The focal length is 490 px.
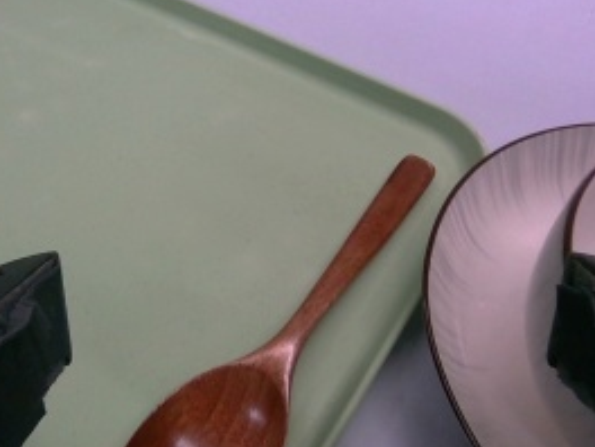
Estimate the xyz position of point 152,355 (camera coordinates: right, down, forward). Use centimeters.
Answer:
(-5.1, 4.7, 16.8)

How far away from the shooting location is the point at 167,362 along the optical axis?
167mm

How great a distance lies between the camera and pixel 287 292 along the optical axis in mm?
186

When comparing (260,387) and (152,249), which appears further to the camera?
(152,249)

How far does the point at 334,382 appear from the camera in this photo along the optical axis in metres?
0.166

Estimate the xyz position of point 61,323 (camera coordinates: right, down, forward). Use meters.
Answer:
(-0.041, 0.018, 0.082)

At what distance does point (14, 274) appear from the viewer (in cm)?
7.6

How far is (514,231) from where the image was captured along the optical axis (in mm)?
199

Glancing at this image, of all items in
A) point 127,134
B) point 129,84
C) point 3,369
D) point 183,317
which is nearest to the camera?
point 3,369

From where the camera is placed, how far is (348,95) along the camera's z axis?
0.825ft

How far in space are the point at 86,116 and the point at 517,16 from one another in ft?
0.839

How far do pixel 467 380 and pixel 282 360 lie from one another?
2.26 inches

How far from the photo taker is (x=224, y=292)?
18.5 centimetres

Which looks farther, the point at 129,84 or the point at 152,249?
the point at 129,84

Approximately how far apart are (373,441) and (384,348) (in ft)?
0.098

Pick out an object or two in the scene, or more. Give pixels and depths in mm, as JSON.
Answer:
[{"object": "spoon", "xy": [330, 296], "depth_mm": 178}, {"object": "tray", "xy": [68, 138], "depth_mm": 228}]

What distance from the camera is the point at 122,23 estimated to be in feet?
0.926

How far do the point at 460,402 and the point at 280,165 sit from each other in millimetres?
126
